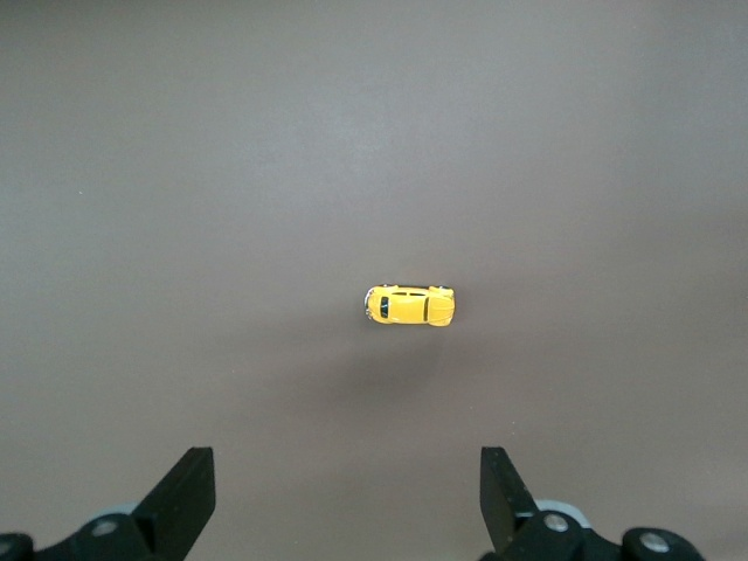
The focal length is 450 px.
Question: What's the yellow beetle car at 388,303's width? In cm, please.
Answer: Approx. 4.4cm

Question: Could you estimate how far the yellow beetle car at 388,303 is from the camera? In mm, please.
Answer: Approx. 544mm

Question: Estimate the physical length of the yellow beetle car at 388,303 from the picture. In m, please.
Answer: Approx. 0.109m

